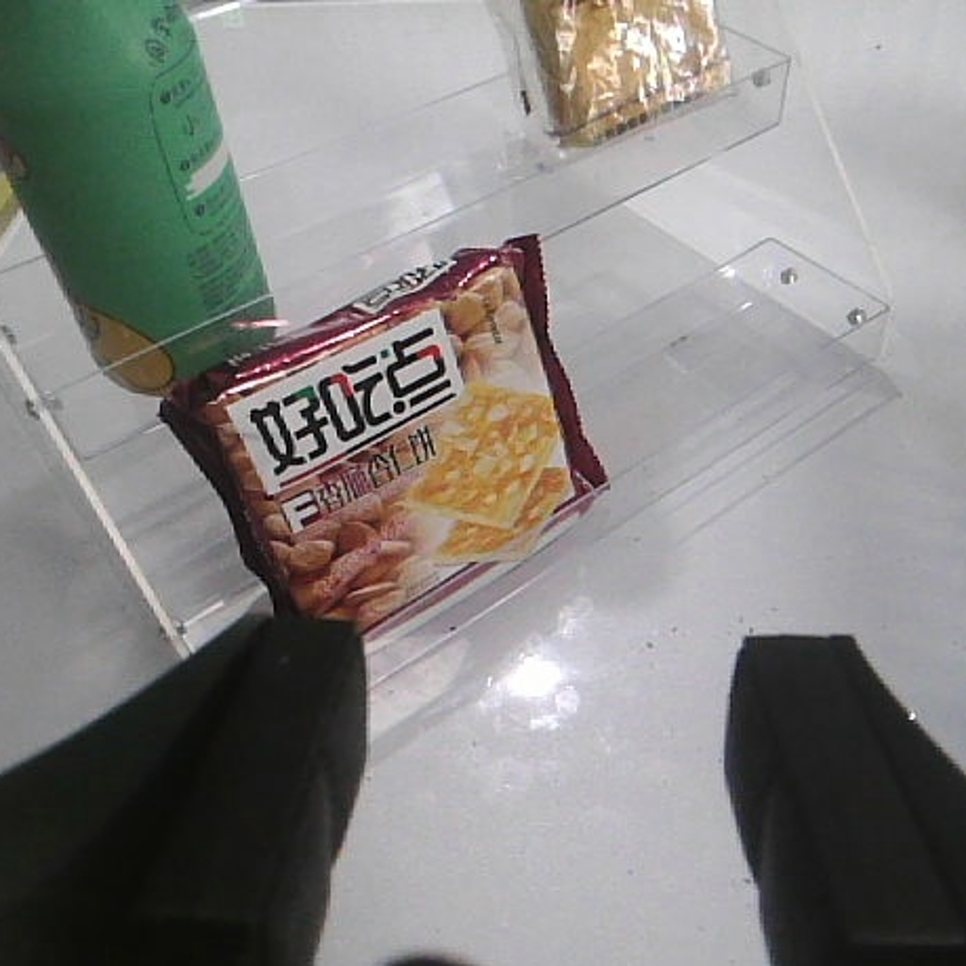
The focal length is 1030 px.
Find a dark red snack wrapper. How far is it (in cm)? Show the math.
Location: (394, 451)
Opposite edges: (236, 530), (562, 368)
Size in pixels = sqrt((562 - 236)**2 + (530 - 368)**2) = 364 px
Real size ~ 13.5 cm
Depth = focal length * real size / size in pixels = 1030 * 13.5 / 364 = 38.2 cm
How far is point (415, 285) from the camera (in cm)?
36.1
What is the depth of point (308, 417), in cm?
33.6
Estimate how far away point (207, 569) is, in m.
0.435
